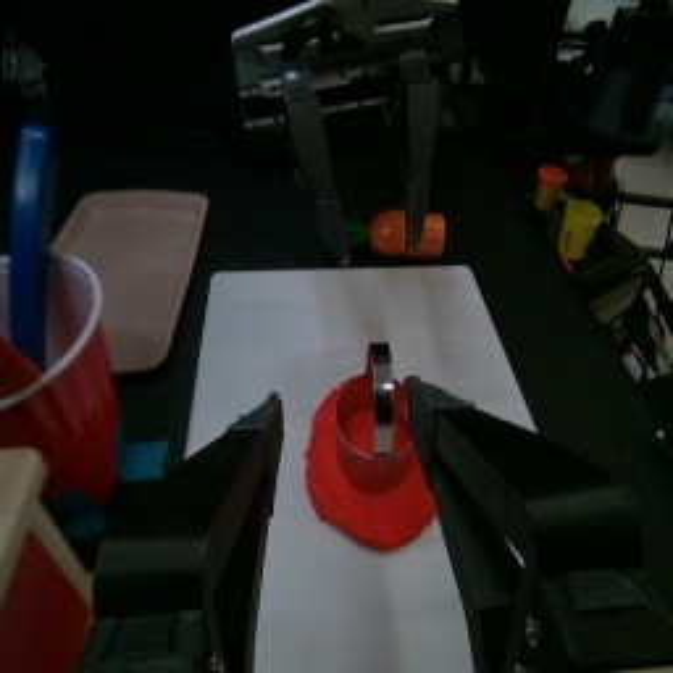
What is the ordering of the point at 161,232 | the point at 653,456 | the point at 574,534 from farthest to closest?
the point at 161,232
the point at 653,456
the point at 574,534

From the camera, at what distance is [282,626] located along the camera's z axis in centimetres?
25.1

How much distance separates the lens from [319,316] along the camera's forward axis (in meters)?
0.401

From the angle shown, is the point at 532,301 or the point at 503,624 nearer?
the point at 503,624

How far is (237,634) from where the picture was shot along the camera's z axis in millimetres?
98

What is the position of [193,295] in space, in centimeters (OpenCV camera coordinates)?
(-14.4, -3.4, 41.2)

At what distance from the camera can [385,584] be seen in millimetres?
268

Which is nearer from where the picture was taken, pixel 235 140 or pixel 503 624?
pixel 503 624

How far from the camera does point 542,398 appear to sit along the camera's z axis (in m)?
0.365

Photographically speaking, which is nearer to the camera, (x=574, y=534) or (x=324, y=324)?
(x=574, y=534)

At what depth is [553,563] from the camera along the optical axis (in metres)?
0.071

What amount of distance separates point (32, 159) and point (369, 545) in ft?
0.891

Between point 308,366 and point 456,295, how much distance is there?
0.559ft

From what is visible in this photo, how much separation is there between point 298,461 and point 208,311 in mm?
155

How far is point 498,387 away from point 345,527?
0.563ft

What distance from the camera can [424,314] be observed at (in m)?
0.411

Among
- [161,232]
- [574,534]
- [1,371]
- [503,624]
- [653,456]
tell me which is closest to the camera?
[574,534]

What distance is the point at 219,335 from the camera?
0.382 metres

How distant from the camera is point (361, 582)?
0.268m

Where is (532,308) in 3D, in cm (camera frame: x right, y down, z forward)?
(20.3, -2.5, 42.9)

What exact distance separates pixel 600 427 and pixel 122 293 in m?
0.451

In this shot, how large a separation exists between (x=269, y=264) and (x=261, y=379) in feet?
0.417

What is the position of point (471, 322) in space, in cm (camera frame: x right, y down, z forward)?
(13.4, -1.4, 41.0)
